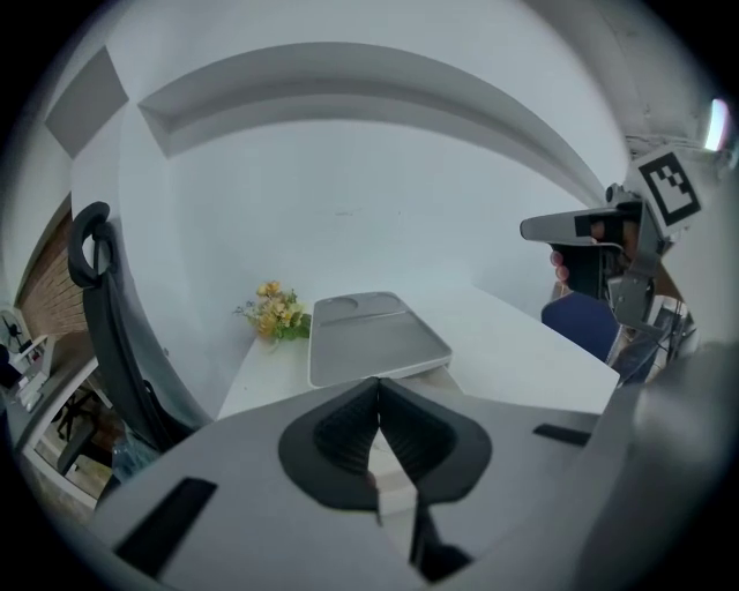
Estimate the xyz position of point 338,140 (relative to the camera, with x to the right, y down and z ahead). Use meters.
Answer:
(-0.093, -0.441, 0.393)

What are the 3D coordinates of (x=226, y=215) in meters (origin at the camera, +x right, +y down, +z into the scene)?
(-0.419, -0.233, 0.393)

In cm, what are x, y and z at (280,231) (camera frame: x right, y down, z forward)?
(-26.4, -18.5, 45.2)

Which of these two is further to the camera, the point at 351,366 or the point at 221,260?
the point at 221,260

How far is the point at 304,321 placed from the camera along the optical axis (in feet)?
1.417

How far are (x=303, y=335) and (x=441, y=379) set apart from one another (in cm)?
32.5

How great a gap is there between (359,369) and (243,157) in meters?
0.610

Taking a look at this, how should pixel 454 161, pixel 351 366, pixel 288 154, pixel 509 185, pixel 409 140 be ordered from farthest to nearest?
pixel 509 185 > pixel 454 161 > pixel 409 140 > pixel 288 154 > pixel 351 366

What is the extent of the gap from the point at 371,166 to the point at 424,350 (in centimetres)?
50.7

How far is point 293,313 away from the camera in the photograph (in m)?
0.410

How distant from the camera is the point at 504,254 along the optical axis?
675mm

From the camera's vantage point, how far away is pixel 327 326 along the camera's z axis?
0.311 meters

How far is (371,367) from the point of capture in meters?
0.219

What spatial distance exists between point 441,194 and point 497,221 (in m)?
0.302

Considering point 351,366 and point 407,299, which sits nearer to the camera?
point 351,366

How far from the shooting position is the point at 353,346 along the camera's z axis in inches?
10.18

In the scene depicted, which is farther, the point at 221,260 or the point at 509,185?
the point at 509,185

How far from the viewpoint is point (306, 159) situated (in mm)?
396

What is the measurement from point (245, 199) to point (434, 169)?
59.0cm

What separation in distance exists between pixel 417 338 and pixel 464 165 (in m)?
0.637

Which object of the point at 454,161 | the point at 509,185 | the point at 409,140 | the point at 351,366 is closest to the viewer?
the point at 351,366

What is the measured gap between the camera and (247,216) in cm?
41.2

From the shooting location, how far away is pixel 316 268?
519 millimetres
